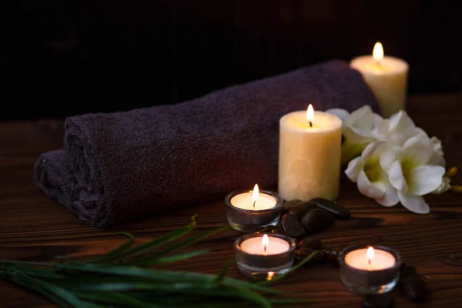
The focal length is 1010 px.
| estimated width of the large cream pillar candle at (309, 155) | 55 millimetres. |
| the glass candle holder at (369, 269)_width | 46 millimetres. |
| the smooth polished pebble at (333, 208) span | 37 millimetres. |
